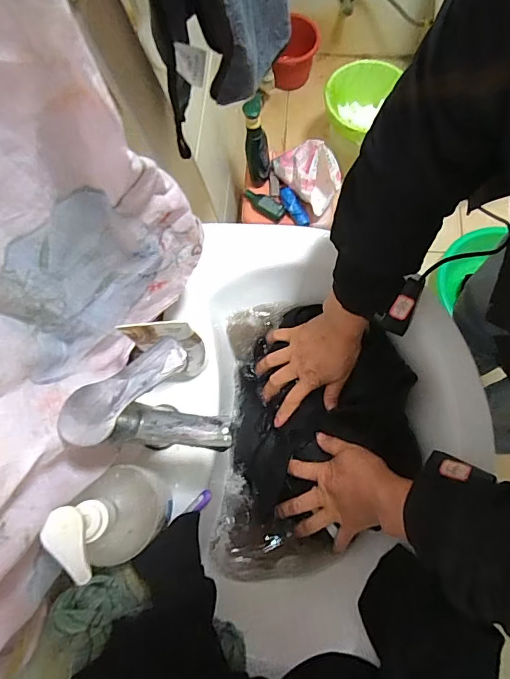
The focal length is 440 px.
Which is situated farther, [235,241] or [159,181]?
[235,241]

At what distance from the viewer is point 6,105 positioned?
0.227 m

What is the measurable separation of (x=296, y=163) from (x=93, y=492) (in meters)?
0.892

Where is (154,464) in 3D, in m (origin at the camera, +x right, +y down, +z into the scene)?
(-0.104, 0.131, 0.516)

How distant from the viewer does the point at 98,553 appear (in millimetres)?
413

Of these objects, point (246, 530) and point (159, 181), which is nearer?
point (159, 181)

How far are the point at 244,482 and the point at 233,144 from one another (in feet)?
2.807

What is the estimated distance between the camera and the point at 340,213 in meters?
0.431

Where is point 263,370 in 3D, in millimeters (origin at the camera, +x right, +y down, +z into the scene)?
(17, 36, 611)

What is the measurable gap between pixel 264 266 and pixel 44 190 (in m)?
0.337

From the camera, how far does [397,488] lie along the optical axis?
0.442 meters

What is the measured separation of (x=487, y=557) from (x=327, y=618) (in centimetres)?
24.2

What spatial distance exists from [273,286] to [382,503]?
303mm

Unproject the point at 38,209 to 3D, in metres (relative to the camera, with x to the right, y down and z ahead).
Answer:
(-0.131, -0.084, 0.283)

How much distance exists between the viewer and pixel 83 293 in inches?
14.62

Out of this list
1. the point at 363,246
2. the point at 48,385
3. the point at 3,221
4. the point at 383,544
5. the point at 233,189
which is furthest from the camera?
the point at 233,189

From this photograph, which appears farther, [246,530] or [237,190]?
[237,190]

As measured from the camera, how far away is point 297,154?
1.054 m

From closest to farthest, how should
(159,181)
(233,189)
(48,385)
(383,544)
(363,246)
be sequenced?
(159,181) < (48,385) < (363,246) < (383,544) < (233,189)

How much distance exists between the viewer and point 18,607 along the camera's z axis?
0.336 metres

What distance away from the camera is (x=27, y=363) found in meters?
0.347

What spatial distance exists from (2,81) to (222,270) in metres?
0.376

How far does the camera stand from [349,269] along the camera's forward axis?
0.442 meters
